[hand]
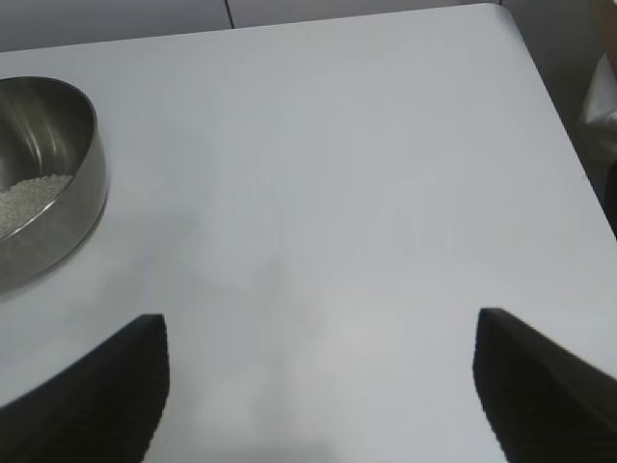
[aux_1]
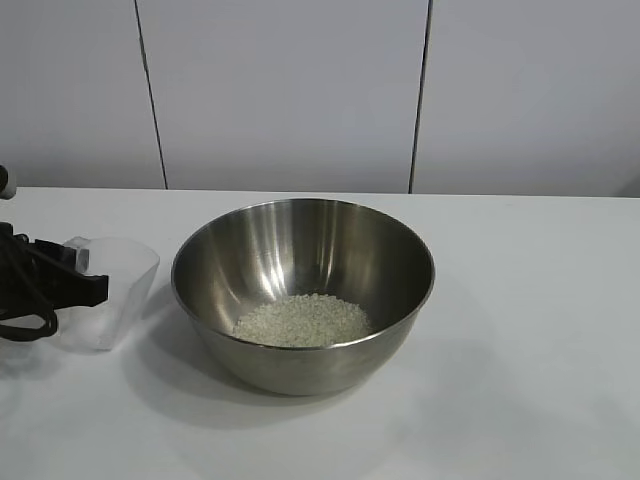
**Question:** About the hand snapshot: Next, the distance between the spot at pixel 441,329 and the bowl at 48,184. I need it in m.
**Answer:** around 0.376 meters

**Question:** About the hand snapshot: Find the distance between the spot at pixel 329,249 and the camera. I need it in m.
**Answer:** around 0.405 meters

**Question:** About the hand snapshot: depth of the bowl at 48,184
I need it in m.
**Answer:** around 0.470 meters

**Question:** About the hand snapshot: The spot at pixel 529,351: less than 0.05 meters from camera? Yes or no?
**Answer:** no

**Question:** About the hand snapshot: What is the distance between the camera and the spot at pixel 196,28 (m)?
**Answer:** around 0.692 meters

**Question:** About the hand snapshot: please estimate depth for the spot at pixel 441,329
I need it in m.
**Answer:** around 0.354 meters

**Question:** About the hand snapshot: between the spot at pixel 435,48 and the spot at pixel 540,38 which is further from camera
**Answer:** the spot at pixel 540,38

